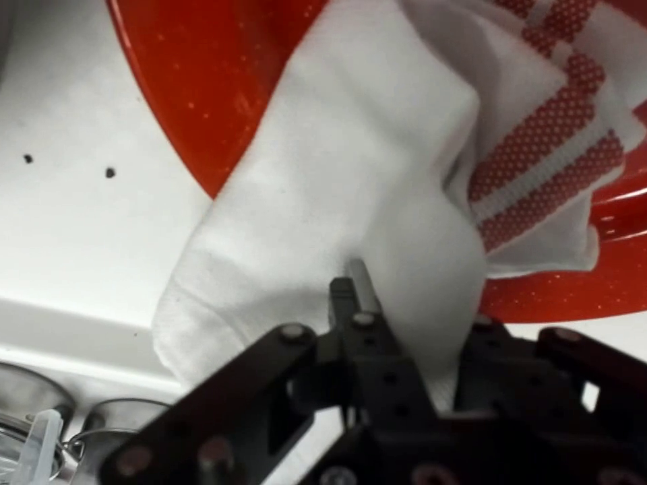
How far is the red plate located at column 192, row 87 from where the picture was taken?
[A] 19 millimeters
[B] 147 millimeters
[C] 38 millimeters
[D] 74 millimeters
B
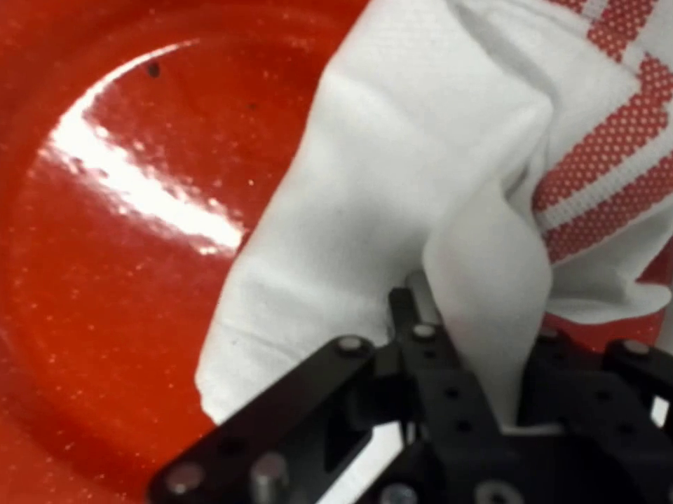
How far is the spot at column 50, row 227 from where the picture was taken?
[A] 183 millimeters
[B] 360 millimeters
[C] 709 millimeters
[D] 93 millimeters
A
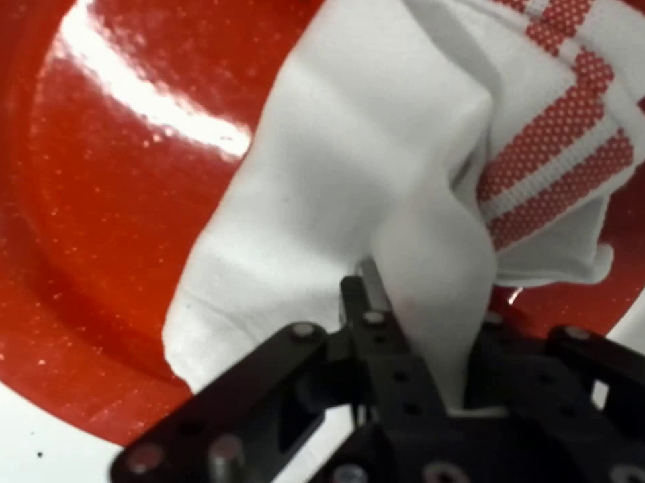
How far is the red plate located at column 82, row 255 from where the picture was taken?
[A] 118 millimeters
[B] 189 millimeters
B
